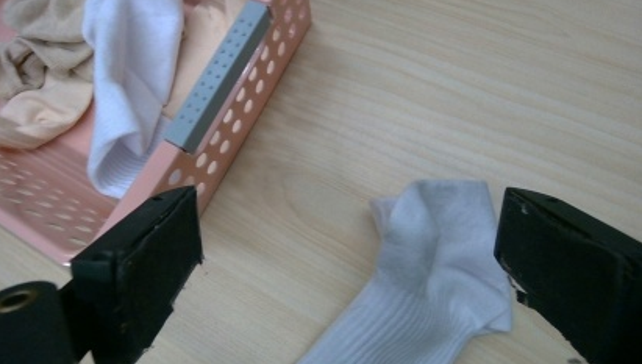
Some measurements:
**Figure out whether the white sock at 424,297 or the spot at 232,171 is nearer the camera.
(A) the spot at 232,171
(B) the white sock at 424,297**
B

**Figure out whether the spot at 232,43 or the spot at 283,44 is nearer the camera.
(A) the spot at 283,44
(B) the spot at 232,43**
B

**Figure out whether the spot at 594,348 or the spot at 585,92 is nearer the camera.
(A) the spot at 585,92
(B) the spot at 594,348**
B

